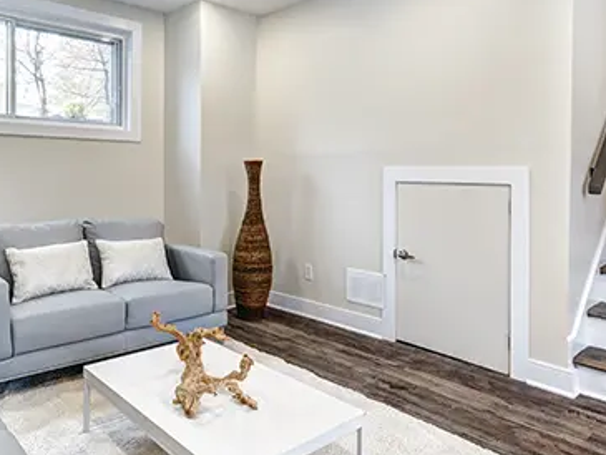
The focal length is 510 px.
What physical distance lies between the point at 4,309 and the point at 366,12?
3.06 meters

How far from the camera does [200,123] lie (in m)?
4.06

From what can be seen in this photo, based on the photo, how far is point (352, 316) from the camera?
3.97m

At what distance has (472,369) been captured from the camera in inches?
129

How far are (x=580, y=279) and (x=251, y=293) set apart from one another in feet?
7.30

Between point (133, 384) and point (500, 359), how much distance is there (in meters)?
2.18

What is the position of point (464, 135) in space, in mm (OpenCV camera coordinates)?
(998, -592, 3266)

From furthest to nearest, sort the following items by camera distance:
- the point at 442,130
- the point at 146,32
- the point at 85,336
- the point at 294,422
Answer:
the point at 146,32, the point at 442,130, the point at 85,336, the point at 294,422

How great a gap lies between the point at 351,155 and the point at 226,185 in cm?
114

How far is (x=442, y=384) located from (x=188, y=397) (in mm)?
1700

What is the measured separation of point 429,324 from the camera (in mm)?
3552

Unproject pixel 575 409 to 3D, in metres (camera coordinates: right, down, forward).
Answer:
(1.34, 0.89, 2.82)

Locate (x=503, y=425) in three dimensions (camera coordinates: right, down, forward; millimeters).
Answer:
(922, 912, 2607)

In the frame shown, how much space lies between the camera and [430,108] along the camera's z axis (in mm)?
3398

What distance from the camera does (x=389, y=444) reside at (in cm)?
236

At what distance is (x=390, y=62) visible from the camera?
11.7ft

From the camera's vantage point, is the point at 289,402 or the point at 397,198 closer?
the point at 289,402

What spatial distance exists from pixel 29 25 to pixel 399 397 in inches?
143

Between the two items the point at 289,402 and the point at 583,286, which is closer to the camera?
the point at 289,402

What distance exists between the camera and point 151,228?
3769mm

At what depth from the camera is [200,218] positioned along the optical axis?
416 centimetres

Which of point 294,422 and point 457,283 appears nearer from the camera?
point 294,422

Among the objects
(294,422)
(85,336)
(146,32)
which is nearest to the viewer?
(294,422)
